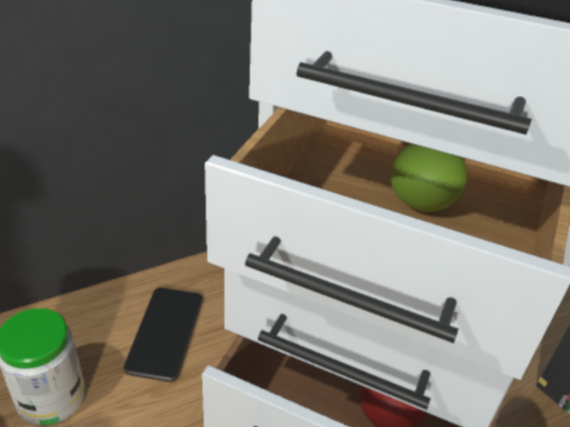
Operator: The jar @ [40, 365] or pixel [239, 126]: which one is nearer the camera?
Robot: The jar @ [40, 365]
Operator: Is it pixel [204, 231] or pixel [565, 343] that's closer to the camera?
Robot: Pixel [565, 343]
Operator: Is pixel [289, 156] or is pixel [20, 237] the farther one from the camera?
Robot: Pixel [20, 237]
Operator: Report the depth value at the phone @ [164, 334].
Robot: 79.1 cm
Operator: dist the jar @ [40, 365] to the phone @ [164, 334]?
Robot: 19.0 cm
